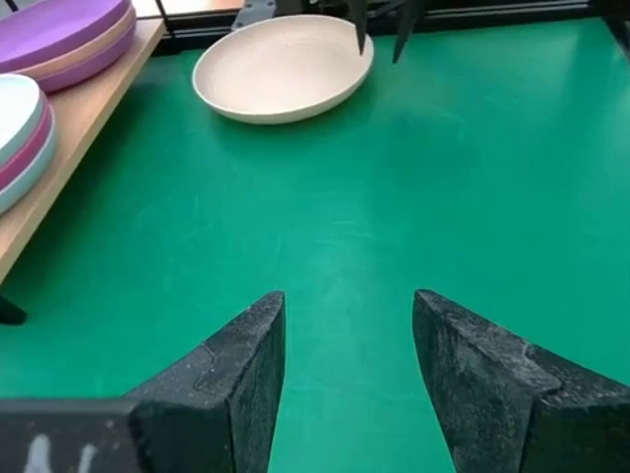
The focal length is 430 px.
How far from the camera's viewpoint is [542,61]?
17.32 inches

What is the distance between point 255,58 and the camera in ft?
1.628

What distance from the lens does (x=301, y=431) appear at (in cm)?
25.1

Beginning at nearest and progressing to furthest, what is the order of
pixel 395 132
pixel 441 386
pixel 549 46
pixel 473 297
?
pixel 441 386 < pixel 473 297 < pixel 395 132 < pixel 549 46

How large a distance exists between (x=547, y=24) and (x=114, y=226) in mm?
511

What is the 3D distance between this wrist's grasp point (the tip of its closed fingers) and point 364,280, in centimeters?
20.2

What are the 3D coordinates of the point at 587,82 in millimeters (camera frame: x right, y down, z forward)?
(263, -149, 410)

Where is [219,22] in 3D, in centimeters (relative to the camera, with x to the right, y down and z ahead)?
(-12.9, -28.8, 57.3)

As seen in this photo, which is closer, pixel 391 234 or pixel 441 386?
pixel 441 386

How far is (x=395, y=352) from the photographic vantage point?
0.893 ft

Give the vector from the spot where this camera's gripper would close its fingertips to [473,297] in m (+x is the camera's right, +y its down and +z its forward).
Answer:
(0.098, 0.021, 0.179)

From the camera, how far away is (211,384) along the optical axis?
0.061 m

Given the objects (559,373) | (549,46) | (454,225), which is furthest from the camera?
(549,46)

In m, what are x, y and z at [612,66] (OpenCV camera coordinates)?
(0.293, -0.168, 0.419)

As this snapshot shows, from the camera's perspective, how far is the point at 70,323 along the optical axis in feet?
1.053

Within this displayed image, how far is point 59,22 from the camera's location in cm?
43.6

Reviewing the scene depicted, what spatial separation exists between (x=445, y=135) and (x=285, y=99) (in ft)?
0.553

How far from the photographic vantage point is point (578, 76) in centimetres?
41.6

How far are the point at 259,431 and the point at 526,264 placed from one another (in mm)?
273

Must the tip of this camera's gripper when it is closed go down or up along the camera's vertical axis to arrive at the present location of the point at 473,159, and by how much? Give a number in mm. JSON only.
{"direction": "up", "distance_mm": 86}

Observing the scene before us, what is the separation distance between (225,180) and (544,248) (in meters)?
0.271

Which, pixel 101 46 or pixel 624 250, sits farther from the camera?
pixel 101 46

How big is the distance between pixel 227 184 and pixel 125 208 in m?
0.098

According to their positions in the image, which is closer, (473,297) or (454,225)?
(473,297)

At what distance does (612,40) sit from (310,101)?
1.060 feet

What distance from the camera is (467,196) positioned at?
34.4cm

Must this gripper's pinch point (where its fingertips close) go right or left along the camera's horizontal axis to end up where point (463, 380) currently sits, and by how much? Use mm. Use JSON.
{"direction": "right", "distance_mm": 18}
